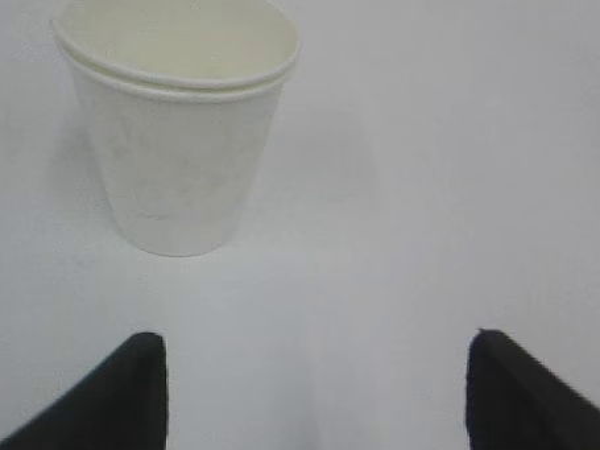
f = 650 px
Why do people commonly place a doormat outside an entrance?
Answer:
A doormat allows people to wipe dirt and moisture from their shoes before entering.
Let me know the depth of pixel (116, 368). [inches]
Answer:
4.0 inches
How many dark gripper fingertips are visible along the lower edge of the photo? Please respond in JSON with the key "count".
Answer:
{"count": 2}
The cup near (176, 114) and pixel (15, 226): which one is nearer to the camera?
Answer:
The cup near (176, 114)
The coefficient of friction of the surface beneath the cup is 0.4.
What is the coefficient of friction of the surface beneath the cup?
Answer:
0.4
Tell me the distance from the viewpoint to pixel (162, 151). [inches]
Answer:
8.3 inches
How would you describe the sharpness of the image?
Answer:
Somewhat soft and blurry
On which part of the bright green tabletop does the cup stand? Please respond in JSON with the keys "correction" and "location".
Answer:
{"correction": "The surface is not bright green; it is a pale grey or white.", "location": "upper left"}
